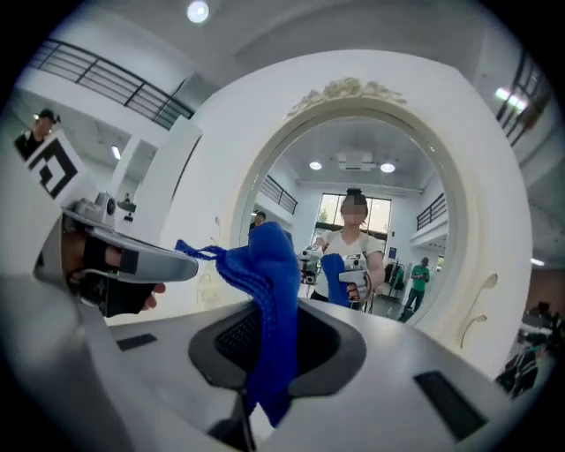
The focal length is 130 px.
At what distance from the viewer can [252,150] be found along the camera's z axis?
0.35m

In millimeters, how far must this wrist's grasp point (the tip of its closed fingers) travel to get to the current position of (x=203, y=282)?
347

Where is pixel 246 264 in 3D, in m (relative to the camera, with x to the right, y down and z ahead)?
(-0.027, 0.026, 0.096)

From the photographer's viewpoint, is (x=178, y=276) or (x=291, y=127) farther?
(x=291, y=127)

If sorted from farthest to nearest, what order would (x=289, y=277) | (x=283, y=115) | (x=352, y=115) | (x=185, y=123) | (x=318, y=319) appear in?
(x=185, y=123) > (x=283, y=115) > (x=352, y=115) > (x=289, y=277) > (x=318, y=319)

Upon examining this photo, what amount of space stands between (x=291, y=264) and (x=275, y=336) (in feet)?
0.16

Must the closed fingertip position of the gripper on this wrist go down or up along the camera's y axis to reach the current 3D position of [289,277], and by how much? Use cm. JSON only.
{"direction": "up", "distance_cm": 2.0}

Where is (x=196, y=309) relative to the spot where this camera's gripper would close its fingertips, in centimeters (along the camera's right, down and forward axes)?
(-27.0, 20.3, 23.5)

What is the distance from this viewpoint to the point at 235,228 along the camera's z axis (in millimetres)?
331

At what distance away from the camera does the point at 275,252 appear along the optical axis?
0.09m

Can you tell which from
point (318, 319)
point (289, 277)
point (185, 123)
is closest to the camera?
point (318, 319)

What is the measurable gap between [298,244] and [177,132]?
617.8 cm

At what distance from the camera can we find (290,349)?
68 millimetres

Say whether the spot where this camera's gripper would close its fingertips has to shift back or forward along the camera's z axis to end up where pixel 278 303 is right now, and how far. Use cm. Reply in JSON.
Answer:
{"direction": "back", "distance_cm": 2.8}

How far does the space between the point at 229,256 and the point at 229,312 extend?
0.04m

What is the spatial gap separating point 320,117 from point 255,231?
39.4 centimetres

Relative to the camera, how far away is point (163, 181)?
0.76m

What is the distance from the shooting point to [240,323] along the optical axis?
0.213 ft

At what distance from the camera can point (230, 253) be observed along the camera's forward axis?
0.334ft

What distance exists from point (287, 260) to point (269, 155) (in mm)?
349

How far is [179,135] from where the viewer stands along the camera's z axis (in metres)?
0.75

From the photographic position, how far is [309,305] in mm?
82

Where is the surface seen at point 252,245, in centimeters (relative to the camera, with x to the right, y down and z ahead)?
(-2.3, 1.2, 9.7)

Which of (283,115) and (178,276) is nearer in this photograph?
(178,276)

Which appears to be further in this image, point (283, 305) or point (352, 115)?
point (352, 115)

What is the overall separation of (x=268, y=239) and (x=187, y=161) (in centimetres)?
121.5

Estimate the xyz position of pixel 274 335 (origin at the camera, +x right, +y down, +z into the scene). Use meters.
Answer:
(-0.006, 0.066, 0.071)
